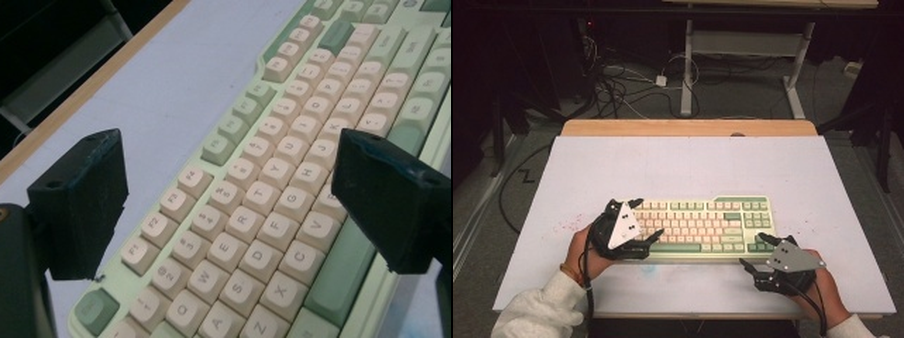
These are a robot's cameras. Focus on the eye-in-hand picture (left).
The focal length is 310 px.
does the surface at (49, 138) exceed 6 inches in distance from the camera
Yes
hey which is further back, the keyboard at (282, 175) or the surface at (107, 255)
The surface at (107, 255), by depth.
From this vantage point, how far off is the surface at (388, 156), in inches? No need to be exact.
About 3 inches from the camera.
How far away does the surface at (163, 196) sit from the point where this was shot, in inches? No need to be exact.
Close to 8 inches.
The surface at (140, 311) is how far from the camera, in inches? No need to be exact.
6 inches or so.
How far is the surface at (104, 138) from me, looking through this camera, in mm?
It's about 98 millimeters away.
